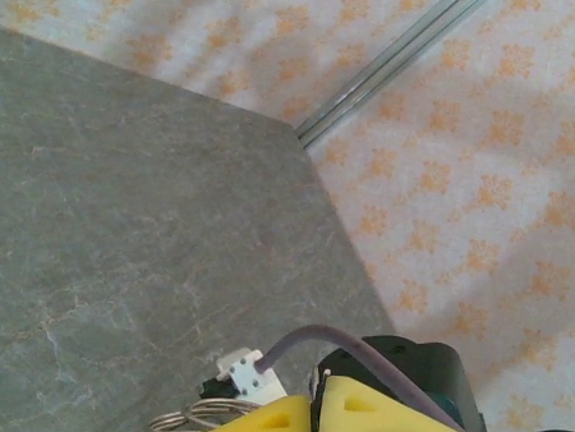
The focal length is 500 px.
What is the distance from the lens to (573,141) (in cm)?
64.7

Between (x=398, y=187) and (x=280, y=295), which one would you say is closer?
(x=280, y=295)

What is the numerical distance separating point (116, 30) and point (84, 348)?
366 mm

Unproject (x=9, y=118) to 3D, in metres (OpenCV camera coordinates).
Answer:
(-0.247, -0.087, 0.456)

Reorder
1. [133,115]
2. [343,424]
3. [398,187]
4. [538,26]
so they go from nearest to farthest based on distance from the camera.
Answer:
[343,424] → [133,115] → [538,26] → [398,187]

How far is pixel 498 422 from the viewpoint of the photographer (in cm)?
68.0

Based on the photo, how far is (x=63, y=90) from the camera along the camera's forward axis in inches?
20.68

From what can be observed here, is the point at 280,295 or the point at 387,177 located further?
the point at 387,177

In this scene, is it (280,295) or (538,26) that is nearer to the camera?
(280,295)

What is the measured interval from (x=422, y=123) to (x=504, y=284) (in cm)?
27.5

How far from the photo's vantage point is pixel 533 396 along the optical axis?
25.79 inches

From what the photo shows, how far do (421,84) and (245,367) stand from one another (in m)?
0.635

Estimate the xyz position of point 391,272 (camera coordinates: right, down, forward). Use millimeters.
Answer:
(168, 91, 800)

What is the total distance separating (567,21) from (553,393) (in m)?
0.497

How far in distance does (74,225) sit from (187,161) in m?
0.193

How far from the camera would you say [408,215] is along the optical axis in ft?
2.584

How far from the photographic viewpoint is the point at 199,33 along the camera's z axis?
629 mm

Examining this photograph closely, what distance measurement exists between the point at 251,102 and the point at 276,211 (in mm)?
199

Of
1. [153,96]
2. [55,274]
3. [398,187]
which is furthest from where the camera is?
[398,187]

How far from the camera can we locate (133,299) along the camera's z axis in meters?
0.441

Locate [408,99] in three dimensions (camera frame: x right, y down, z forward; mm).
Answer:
(194, -187, 800)

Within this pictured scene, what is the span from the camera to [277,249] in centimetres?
63.8

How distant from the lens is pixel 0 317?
353 mm
